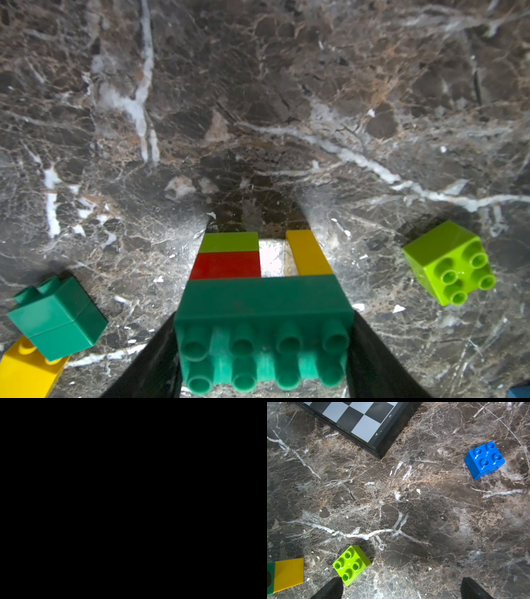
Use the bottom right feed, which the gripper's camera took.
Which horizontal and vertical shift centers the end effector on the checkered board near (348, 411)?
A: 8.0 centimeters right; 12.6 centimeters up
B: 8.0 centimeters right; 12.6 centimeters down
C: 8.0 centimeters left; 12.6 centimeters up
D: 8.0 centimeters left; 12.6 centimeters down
C: 8.0 centimeters left; 12.6 centimeters up
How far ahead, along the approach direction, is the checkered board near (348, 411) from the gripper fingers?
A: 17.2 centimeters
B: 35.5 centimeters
A: 17.2 centimeters
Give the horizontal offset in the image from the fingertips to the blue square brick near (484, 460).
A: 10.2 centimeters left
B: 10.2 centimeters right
B: 10.2 centimeters right
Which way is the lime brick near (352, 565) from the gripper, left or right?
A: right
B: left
B: left
